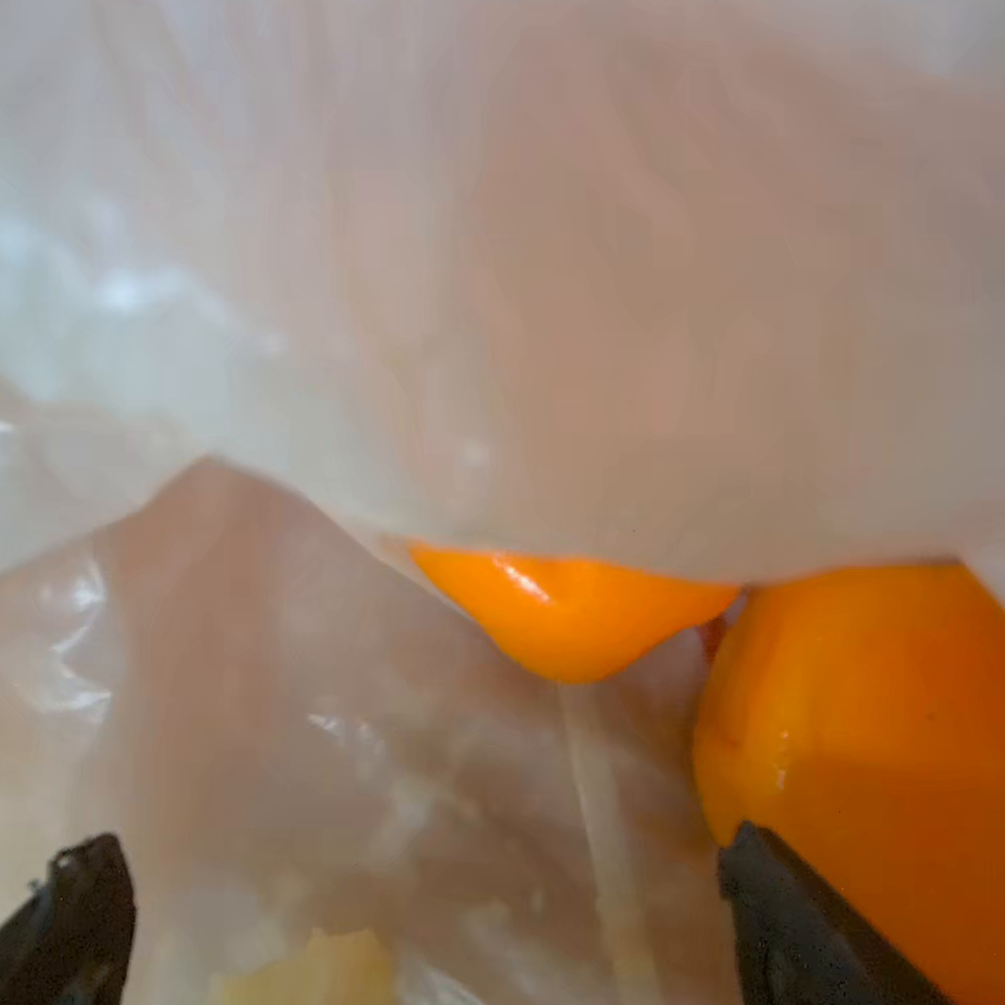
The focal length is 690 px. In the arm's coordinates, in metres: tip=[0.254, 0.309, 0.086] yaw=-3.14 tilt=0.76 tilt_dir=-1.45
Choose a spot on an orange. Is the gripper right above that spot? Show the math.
Orange: at (941, 782)
Going straight down, the gripper lands at: (459, 792)
Gap right in the image ≈ 0.082 m
Gap up in the image ≈ 0.007 m
Image right, in the arm's axes = (cos(yaw), sin(yaw)) = (cos(-3.14), sin(-3.14)) = (-1.000, -0.002)
Image up, in the arm's axes = (-sin(yaw), cos(yaw)) = (0.002, -1.000)
Move = gap right · image right + gap up · image up = 0.082 · (-1.000, -0.002) + 0.007 · (0.002, -1.000) = (-0.082, -0.007) m
Goal = tip + move = (0.254, 0.309) + (-0.082, -0.007) = (0.172, 0.302) m
Distance to move = √((-0.082)² + (-0.007)²) = 0.082 m
Lined up (within 0.02 m)? 0.082 ≥ 0.02, so no
